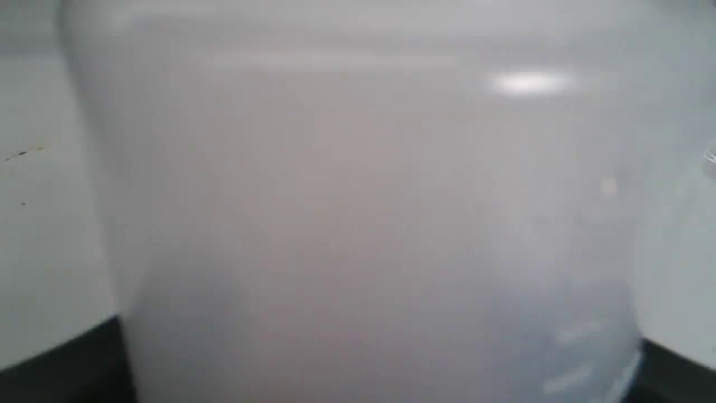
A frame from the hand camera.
The real-world distance between the spot at (9,355) and the spot at (30,322) is approximately 16 millimeters.
The real-world distance between the spot at (50,54) and the spot at (29,121) is approximately 127 millimeters.
The real-world distance between the spot at (32,27) and the spot at (64,233) is approximately 334 millimeters.
